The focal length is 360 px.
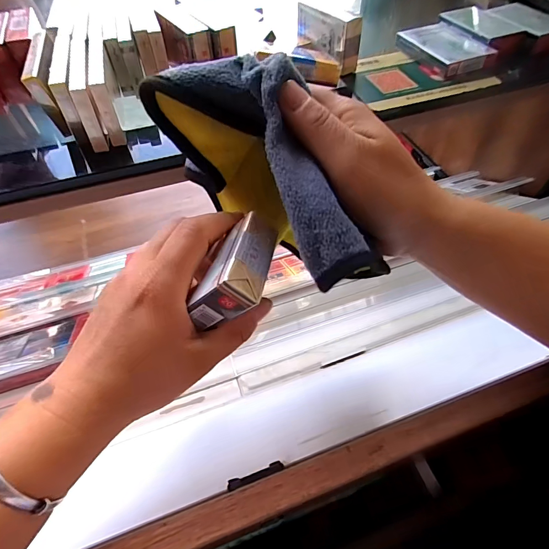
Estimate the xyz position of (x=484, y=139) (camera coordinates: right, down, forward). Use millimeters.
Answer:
(410, -263, 710)

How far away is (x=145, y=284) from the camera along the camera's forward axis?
0.18 m

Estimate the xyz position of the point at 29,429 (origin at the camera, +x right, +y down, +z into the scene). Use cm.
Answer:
(-11.2, 7.1, 16.6)

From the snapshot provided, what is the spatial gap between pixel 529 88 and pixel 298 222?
0.66 m

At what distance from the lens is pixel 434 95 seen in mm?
384

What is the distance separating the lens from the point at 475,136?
72.7 centimetres

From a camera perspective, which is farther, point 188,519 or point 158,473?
point 158,473

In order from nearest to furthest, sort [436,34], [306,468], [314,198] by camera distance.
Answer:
[314,198], [306,468], [436,34]

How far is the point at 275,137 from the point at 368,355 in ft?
0.75

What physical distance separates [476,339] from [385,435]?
15.7 centimetres

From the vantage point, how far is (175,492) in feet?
0.84

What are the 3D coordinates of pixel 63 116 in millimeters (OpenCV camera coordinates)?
(-181, -136, 313)

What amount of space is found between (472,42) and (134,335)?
49.0 cm

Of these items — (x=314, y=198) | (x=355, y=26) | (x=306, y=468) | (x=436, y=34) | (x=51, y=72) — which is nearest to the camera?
(x=314, y=198)

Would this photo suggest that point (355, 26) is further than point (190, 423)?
Yes

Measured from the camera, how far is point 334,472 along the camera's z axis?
0.669 ft

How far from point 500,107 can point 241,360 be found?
0.67m

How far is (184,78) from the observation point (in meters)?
0.19

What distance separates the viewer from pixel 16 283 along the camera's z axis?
0.67 m

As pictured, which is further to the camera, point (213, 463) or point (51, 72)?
point (51, 72)

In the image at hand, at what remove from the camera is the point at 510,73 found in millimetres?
463

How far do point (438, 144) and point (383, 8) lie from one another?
14.37 inches

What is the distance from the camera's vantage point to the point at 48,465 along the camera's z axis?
0.542ft
